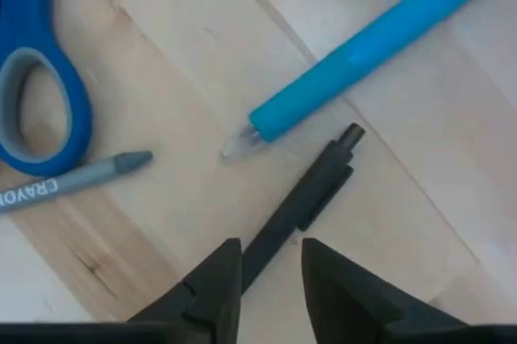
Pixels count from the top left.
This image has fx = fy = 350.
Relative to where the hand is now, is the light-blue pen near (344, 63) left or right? Going by the photo, right.
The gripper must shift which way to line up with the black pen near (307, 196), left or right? Right!
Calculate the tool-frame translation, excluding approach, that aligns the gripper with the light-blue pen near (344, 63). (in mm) The gripper should go 26 millimetres right and 56 millimetres up.
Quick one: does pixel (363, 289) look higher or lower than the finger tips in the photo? In the photo, pixel (363, 289) appears lower than the finger tips.
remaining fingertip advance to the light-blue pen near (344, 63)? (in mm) About 30 millimetres along the axis.
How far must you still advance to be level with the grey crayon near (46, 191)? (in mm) Roughly 28 millimetres ahead of the tips.
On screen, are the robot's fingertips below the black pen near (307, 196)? Yes.
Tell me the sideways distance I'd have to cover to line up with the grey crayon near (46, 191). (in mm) Approximately 84 millimetres left.
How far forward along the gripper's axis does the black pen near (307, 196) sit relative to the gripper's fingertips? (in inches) 0.8 inches in the pointing direction.
